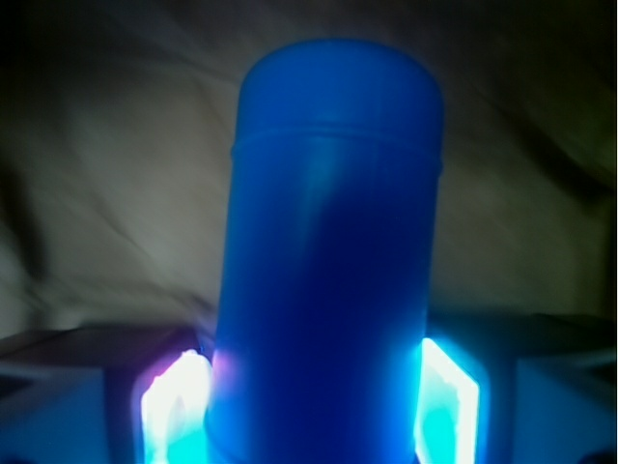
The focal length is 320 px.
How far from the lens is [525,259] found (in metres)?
0.072

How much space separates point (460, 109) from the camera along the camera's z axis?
0.232ft

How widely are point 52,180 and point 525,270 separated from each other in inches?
4.53

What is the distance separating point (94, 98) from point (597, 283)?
13.0cm

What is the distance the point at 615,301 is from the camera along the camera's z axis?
73 millimetres

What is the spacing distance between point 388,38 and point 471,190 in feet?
0.129

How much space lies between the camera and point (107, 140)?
0.072 metres

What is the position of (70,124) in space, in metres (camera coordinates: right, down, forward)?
(-0.053, -0.026, 0.071)

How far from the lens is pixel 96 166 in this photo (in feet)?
0.238

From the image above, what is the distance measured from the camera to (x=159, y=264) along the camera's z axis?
76 millimetres

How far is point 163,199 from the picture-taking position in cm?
7.4

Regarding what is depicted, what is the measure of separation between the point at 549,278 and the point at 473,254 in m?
0.021

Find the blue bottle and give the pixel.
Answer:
(328, 262)

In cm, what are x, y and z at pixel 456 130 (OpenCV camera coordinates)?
(3.8, -2.5, 7.2)

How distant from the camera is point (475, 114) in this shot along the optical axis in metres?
0.070
